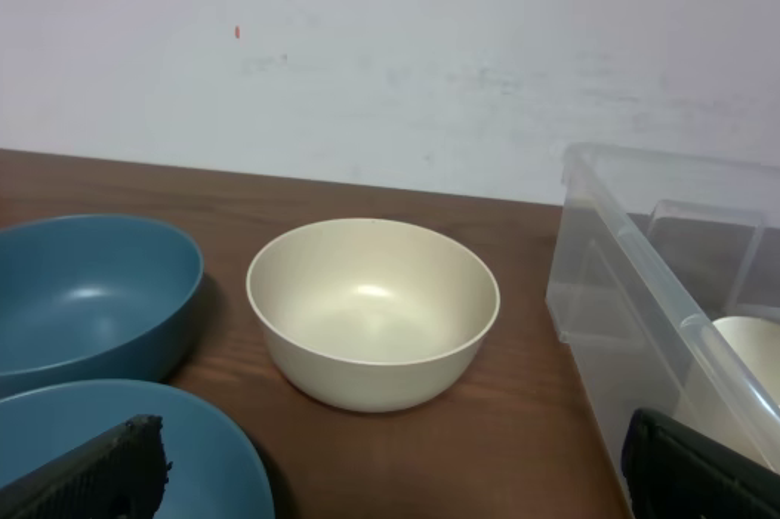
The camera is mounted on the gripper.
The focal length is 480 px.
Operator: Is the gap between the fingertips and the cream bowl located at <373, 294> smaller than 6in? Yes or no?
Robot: no
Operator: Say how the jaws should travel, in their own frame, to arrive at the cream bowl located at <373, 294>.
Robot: left: 0.4in, down: 4.7in, forward: 10.6in
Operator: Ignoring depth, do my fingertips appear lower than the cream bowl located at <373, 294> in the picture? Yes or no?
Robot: yes
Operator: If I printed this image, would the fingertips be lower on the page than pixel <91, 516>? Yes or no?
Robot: no
